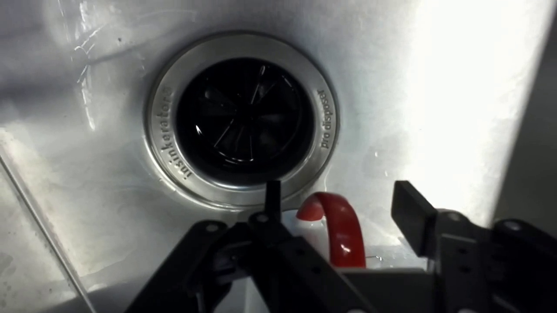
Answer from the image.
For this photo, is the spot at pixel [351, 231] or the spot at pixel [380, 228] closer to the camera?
spot at pixel [351, 231]
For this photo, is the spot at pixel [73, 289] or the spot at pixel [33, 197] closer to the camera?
spot at pixel [33, 197]
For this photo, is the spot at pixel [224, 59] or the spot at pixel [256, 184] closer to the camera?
spot at pixel [224, 59]
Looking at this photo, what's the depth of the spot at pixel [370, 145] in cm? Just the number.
21.1
